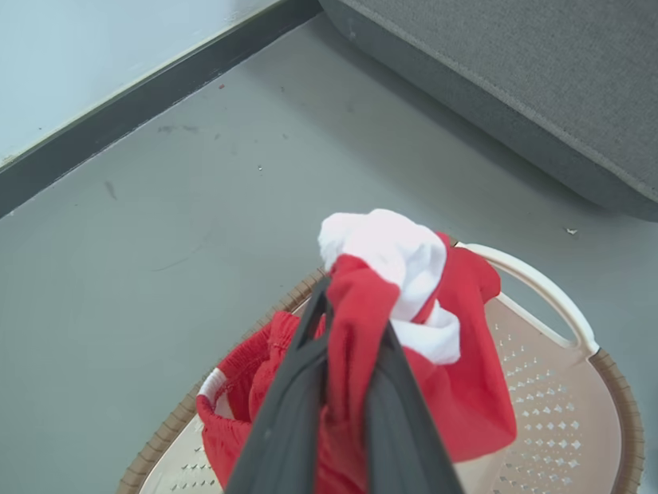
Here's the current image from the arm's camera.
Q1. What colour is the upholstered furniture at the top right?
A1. Grey.

Q2. Is the distance from the camera to pixel 615,125 smaller than the distance from the camera to the cream perforated plastic basket at pixel 549,466? Answer yes or no.
A2. no

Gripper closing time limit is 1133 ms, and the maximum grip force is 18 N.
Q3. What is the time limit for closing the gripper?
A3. The gripper closing time limit is 1133 ms.

Q4. What is the distance between the cream perforated plastic basket at pixel 549,466 and pixel 464,59, measured point to point? In cm, please. Number only.
A4. 36.5

Q5. What is the distance between the camera and pixel 395,21? In cm, please. Number only.
A5. 42.1

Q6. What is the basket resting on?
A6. The basket is on the floor.

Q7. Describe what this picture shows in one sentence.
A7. A dark gripper holds a red and white piece of cloth over a light plastic basket on a grey floor, with a grey upholstered piece of furniture nearby.

Q8. What is the Euclidean distance between pixel 395,21 and pixel 228,206? In cm, please. Number only.
A8. 26.9

